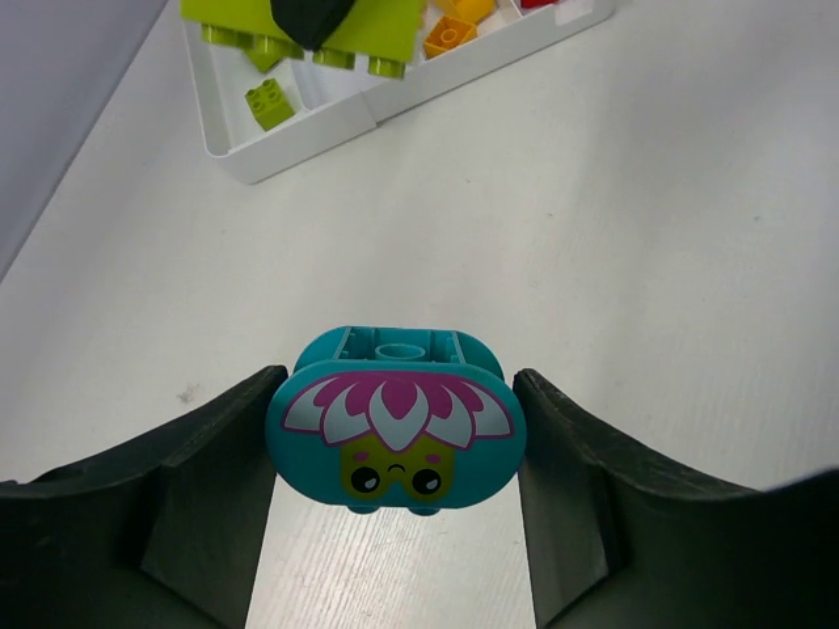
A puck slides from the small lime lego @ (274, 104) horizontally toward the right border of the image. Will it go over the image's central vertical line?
Yes
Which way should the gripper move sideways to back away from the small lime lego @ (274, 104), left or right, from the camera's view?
Right
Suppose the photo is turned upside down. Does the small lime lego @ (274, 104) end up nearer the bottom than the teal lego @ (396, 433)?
Yes
